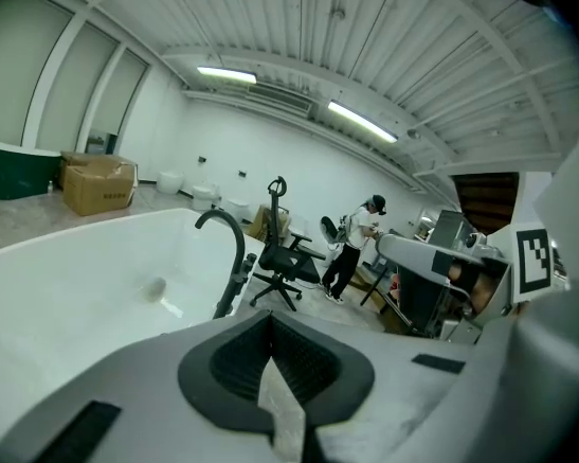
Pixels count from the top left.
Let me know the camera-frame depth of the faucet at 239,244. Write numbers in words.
Forty-one centimetres.
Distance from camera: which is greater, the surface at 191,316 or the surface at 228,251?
The surface at 228,251.
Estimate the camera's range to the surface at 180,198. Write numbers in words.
Three hundred five centimetres.
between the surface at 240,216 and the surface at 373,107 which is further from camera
The surface at 240,216.
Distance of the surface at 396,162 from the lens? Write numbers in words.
Three hundred twenty-two centimetres.
